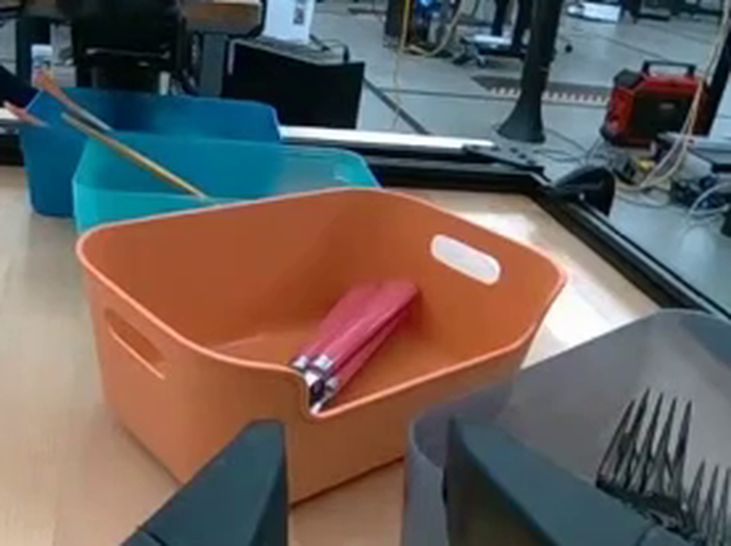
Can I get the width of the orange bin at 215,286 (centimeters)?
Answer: around 21.1 centimetres
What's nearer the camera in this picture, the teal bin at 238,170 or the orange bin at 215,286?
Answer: the orange bin
